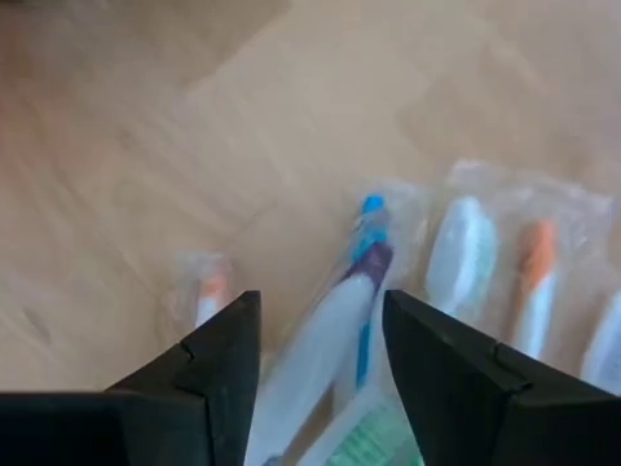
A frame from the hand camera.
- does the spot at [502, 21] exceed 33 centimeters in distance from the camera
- no
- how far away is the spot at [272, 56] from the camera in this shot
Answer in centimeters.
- about 13.1 centimeters
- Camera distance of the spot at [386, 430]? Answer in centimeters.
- about 11.3 centimeters
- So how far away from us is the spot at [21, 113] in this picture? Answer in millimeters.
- about 125 millimeters
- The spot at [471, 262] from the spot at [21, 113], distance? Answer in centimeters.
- about 14.3 centimeters
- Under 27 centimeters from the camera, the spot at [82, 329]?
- yes
